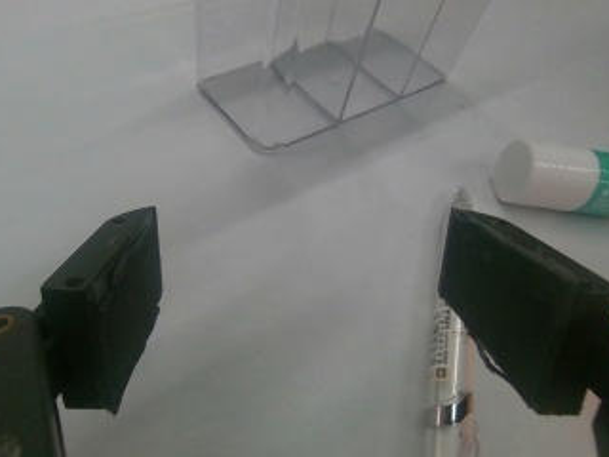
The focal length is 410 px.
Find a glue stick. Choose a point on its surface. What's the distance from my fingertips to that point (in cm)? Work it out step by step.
Where the fingertips would meet: at (296, 251), depth ≈ 11.2 cm
Glue stick: at (550, 176), depth ≈ 15.2 cm
Ahead = object depth − fingertip depth = 15.2 − 11.2 = 4.0 cm
Right of the fingertips ≈ 9.9 cm
Down from the fingertips ≈ -2.6 cm
Distance = √(ahead² + right² + down²) = √(4.0² + 9.9² + (-2.6)²) = 11.0 cm
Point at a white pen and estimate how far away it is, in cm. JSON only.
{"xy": [450, 437], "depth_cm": 11.3}
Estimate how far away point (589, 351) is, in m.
0.066
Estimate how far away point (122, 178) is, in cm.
15.8
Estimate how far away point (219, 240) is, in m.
0.145
